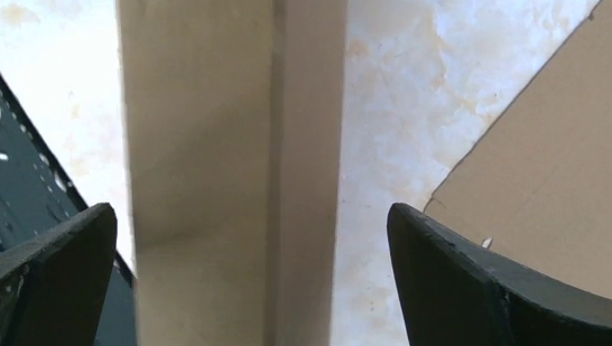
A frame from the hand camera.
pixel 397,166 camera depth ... 13.6 in
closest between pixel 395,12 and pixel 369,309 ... pixel 395,12
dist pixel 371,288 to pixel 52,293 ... 11.8 in
